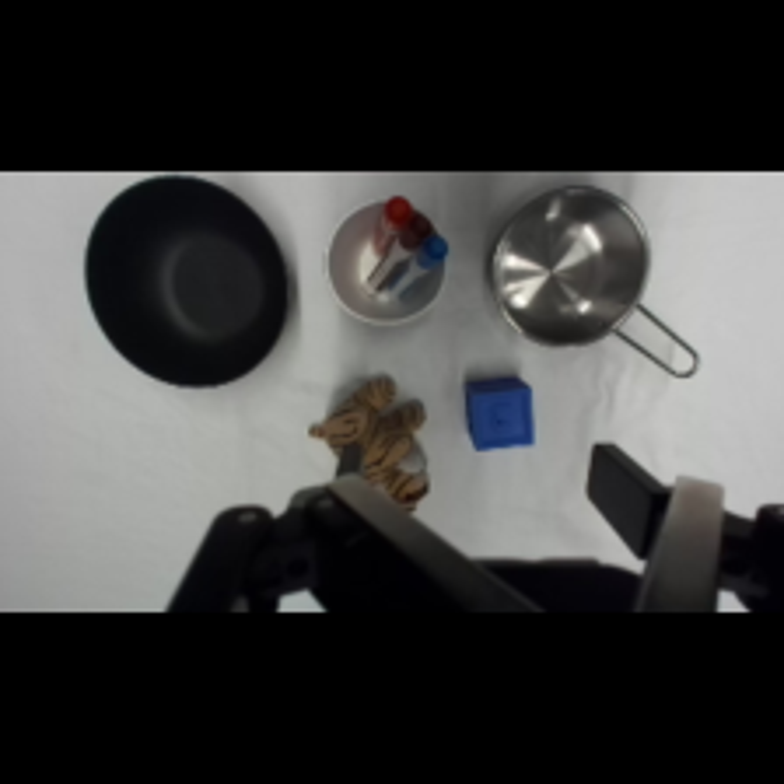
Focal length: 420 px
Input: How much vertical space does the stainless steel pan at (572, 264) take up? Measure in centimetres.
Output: 4.5 centimeters
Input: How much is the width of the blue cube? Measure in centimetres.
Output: 5.6 centimeters
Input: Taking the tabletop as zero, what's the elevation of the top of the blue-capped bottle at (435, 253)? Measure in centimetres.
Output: 11.9 centimeters
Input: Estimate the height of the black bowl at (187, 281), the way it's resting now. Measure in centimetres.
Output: 5.0 centimeters
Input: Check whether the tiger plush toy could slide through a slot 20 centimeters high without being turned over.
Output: Yes
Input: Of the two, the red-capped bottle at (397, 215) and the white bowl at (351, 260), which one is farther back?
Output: The white bowl
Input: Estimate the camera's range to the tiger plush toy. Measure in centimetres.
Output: 39.9 centimeters
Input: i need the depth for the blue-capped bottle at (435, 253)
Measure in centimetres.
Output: 30.8 centimeters
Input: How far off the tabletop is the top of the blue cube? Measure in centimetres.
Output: 5.7 centimeters
